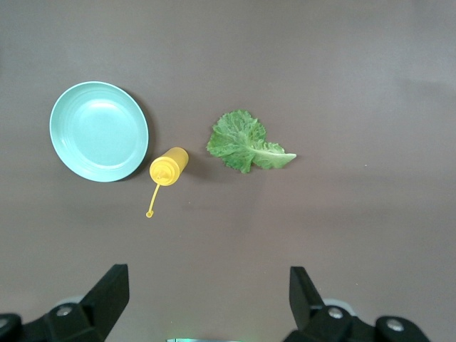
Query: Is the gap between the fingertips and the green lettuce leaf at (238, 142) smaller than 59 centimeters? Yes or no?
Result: Yes.
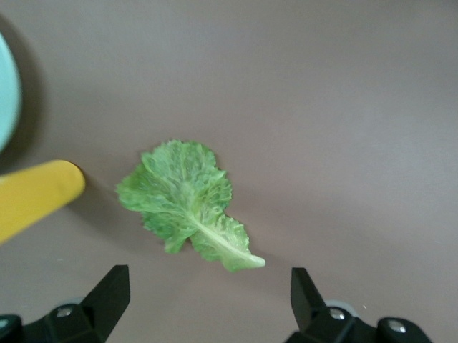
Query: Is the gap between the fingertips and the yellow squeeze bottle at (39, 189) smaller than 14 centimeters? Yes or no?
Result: No.
